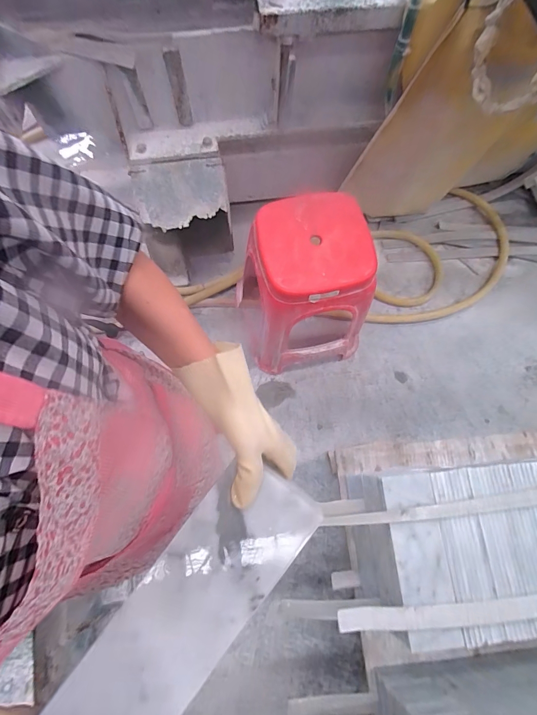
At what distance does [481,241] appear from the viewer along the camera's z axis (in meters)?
1.439

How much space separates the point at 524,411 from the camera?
4.113ft

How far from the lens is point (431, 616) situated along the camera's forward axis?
2.146 ft

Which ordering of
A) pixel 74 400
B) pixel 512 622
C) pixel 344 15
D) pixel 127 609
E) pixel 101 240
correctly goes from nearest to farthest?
pixel 74 400, pixel 101 240, pixel 127 609, pixel 512 622, pixel 344 15

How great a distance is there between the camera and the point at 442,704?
26.35 inches

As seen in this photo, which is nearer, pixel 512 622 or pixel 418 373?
pixel 512 622

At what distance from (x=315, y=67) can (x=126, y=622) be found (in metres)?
1.289

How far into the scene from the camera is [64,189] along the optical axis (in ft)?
0.792

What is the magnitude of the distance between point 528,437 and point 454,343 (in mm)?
444

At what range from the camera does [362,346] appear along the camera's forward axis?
1.315 meters

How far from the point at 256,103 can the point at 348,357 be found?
867 millimetres

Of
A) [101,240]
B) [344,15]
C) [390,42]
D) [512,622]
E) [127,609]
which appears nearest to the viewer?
[101,240]

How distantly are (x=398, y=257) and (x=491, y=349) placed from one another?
1.647ft

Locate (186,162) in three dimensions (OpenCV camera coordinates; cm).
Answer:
(-24.3, -57.8, 104.2)

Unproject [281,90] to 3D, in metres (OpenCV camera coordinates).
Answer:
(0.037, -0.762, 1.002)

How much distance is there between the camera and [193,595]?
32.8 cm

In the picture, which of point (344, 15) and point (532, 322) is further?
point (532, 322)

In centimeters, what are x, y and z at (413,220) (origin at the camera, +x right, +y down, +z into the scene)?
(60.7, -57.2, 147.0)

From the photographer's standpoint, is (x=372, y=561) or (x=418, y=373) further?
(x=418, y=373)

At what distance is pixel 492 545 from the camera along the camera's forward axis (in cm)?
69.1

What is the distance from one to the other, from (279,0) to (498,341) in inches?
49.35

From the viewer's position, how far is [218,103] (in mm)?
1073

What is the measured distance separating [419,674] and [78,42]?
165.4cm
